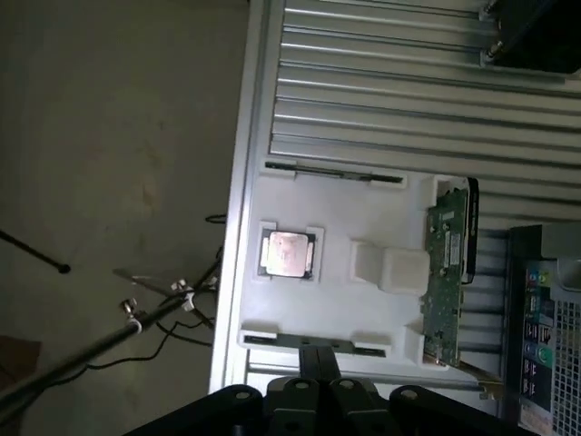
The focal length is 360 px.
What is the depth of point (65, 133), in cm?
126.7
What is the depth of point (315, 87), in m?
0.385
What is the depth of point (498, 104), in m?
0.385
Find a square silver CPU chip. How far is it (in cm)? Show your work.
Position in the image: (287, 252)
Endpoints: (261, 251), (312, 257)
Size in the image = sqrt((312 - 261)^2 + (257 - 251)^2) = 51 px
Real size ≈ 5.1 cm
Distance = focal length * real size / size in the image = 360 * 5.1 / 51 = 36.0 cm
